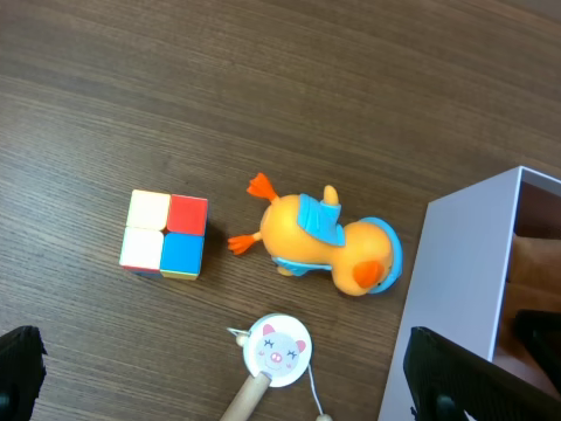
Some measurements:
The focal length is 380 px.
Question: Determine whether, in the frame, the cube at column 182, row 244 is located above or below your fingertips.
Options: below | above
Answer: above

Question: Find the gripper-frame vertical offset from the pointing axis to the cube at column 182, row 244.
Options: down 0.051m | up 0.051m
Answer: down 0.051m

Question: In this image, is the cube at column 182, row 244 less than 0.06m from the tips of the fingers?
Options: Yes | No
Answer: No

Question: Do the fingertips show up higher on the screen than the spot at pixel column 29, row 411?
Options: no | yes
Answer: yes

